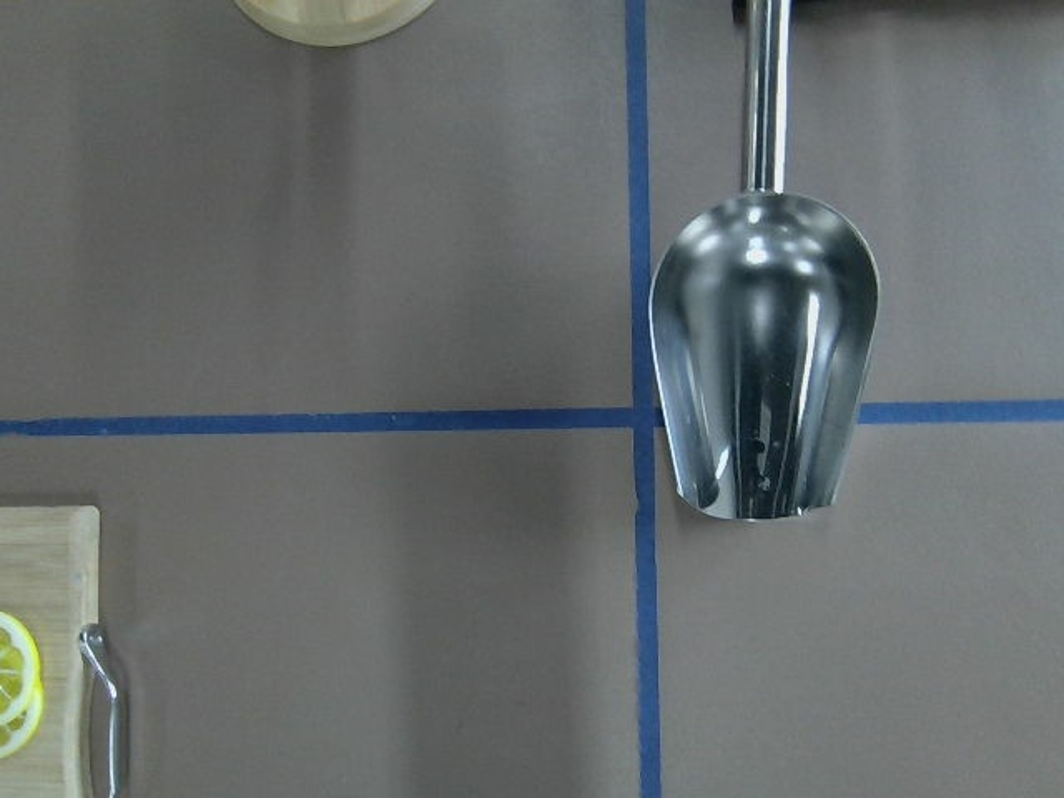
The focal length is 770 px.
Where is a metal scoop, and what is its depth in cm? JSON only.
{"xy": [767, 283], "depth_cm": 34.0}
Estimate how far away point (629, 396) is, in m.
0.38
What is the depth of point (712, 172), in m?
0.38
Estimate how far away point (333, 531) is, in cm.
39.6
